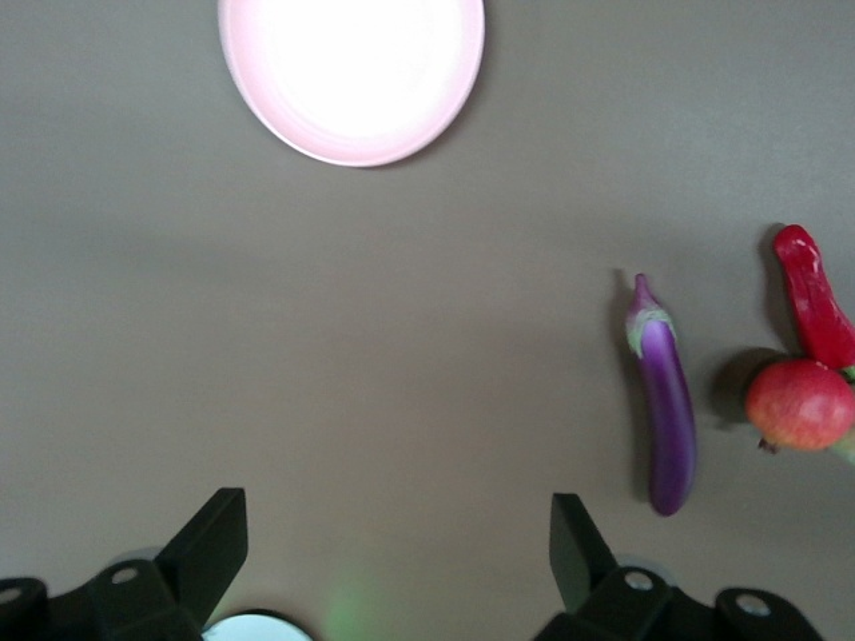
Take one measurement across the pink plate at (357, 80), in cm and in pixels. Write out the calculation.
True size ≈ 18.4 cm
Edge pixels: (235, 83), (473, 83)
Size in pixels = 473 − 235 = 238 px
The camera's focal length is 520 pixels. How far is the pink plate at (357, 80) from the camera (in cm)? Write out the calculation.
Distance = focal length × true size / size in pixels = 520 × 18.4 / 238 = 40.2 cm
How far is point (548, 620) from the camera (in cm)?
59.1
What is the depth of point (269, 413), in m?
0.524
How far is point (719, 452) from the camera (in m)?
0.508
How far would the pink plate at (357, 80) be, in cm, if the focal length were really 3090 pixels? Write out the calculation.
Distance = focal length × true size / size in pixels = 3090 × 18.4 / 238 = 238.9 cm
